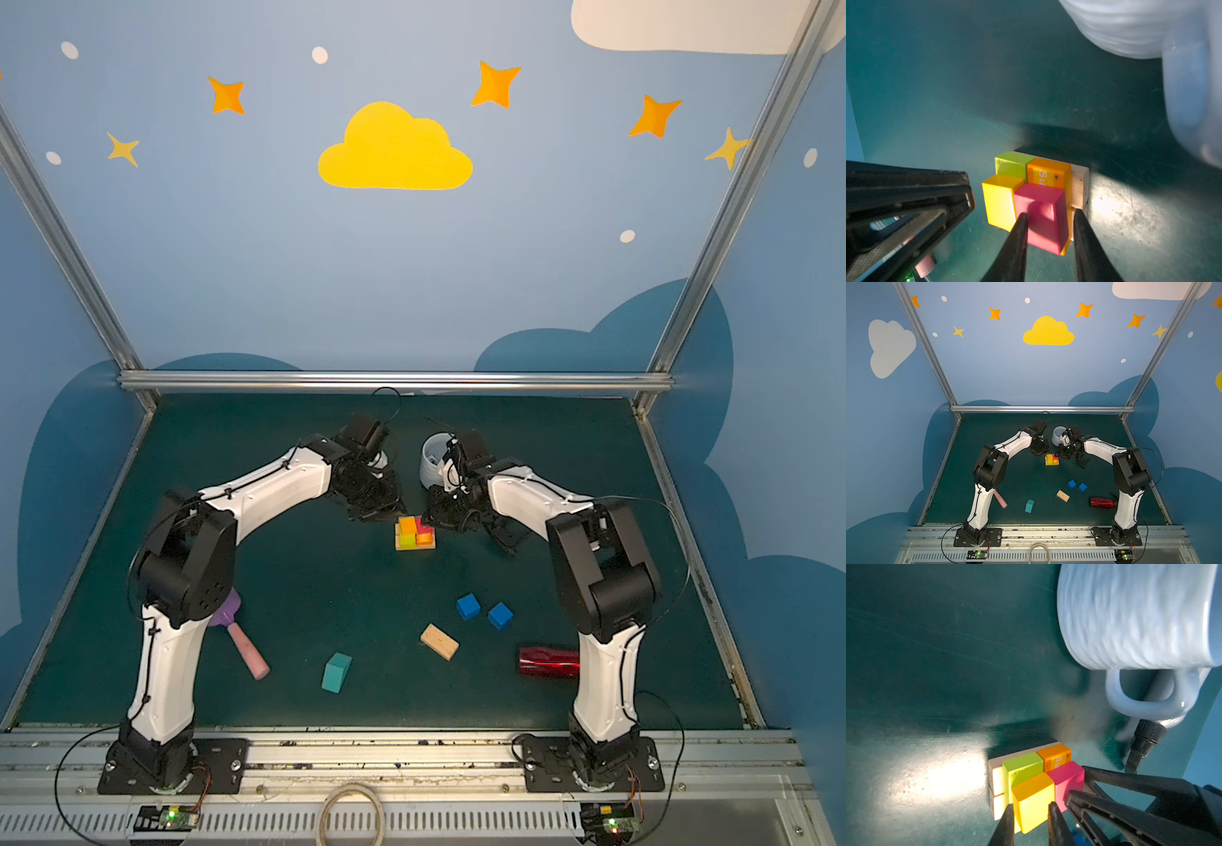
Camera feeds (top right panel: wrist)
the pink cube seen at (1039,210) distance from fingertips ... 0.9 centimeters
